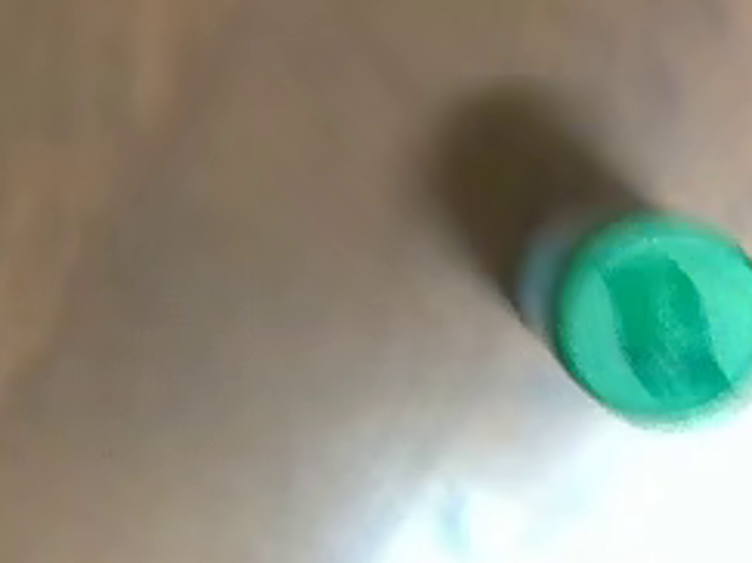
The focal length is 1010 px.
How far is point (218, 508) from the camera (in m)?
0.423
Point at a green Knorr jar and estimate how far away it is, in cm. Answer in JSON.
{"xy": [648, 301], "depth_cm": 31.0}
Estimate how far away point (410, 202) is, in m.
0.404
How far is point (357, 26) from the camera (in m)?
0.400
